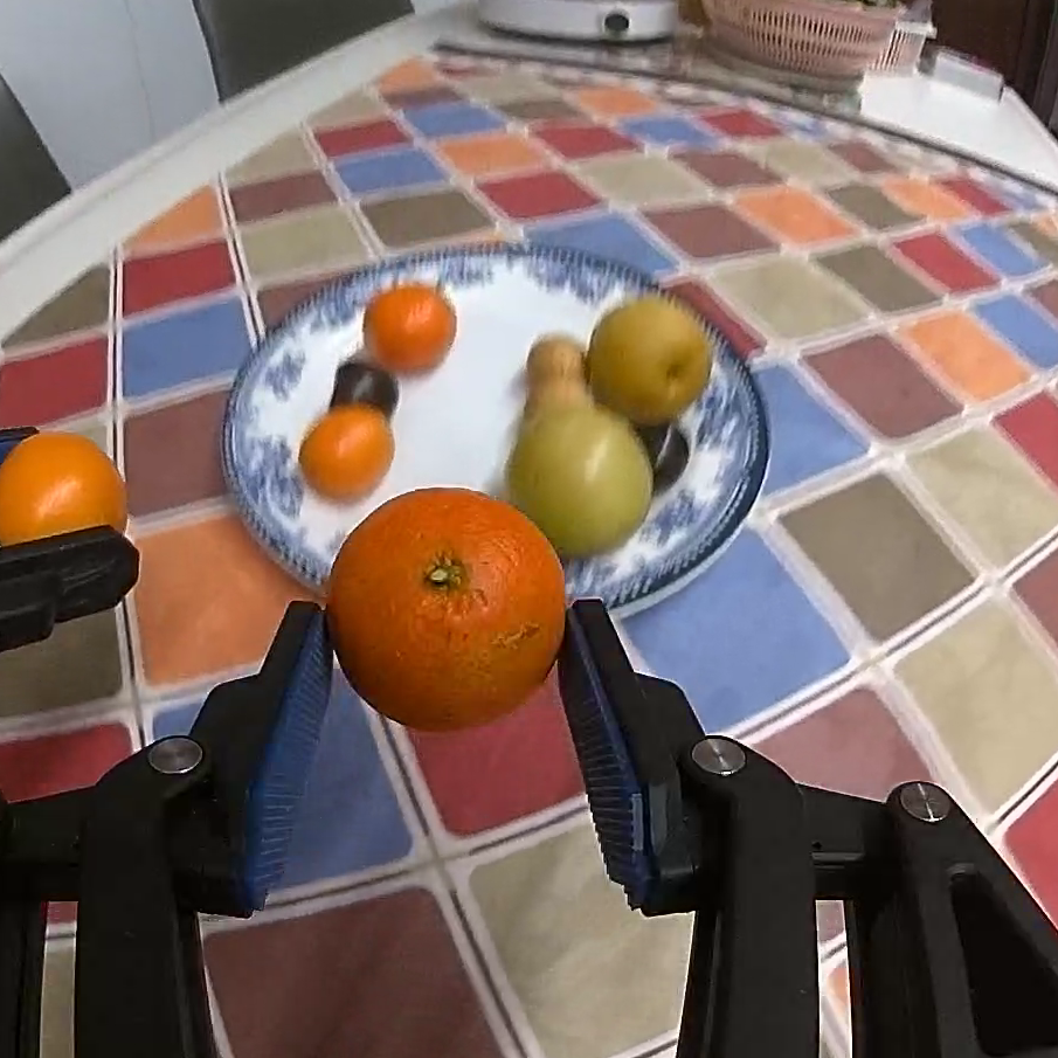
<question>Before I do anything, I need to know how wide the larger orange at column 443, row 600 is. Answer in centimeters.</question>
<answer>About 3.8 cm.</answer>
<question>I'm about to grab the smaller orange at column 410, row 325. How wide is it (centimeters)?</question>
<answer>About 3.9 cm across.</answer>
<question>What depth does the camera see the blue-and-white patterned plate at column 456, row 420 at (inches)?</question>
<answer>It's about 11.5 in away.</answer>
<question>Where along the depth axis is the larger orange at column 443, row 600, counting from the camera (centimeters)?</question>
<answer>It's roughly 10.4 cm from the lens.</answer>
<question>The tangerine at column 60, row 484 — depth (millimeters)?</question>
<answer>It's 126 mm away.</answer>
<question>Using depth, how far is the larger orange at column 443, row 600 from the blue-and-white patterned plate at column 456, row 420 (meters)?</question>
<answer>Around 0.190 m, point to point.</answer>
